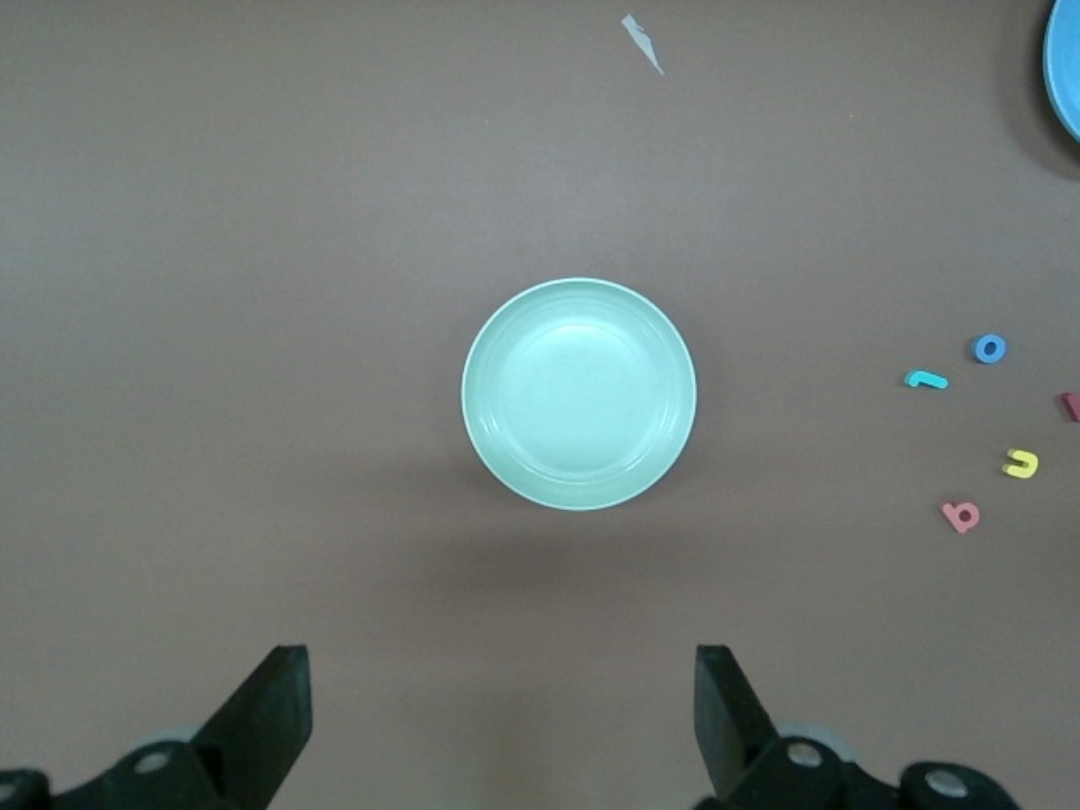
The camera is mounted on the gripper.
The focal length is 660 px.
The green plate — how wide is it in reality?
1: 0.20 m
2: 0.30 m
1
